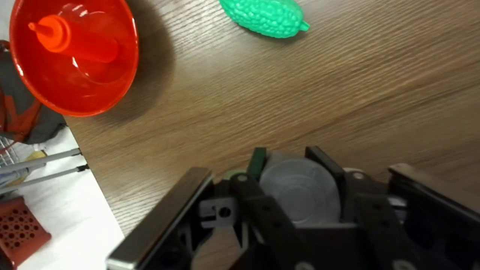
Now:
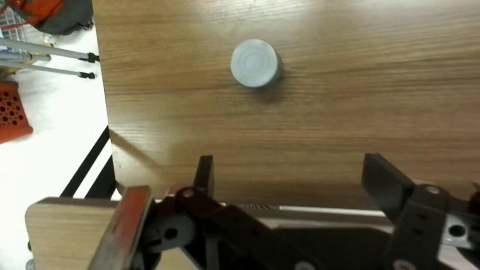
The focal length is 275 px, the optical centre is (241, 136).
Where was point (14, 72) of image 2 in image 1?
[16, 189]
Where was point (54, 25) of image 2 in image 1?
[39, 134]
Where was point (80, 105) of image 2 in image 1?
[87, 196]
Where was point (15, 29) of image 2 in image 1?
[5, 151]
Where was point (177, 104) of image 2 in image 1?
hidden
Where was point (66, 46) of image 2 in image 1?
[56, 147]
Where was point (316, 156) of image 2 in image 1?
hidden
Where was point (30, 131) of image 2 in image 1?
[49, 237]
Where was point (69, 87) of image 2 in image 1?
[71, 183]
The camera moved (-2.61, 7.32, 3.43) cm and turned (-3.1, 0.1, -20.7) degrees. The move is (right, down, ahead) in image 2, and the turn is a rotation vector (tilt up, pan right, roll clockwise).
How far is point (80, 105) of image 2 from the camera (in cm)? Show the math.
Same point in image 1: (87, 196)
Lens distortion: small
With the camera's turn undone = (87, 196) rotated by (3.1, -0.1, 20.7) degrees = (79, 123)
Parallax in y = 123 − 105 = 18 px
Pixels from centre = 123 − 136 = -13 px
Depth = (focal length × move down − pixels from centre × move ahead) ÷ parallax = (275 × 7.32 − (-13) × 3.43) ÷ 18 = (2013 − (-44.59)) ÷ 18 = 2057.59 ÷ 18 = 114.3 cm
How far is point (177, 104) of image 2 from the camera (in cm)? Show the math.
Same point in image 1: hidden, so can't triangulate
Estimated depth ≈ 34.4 cm
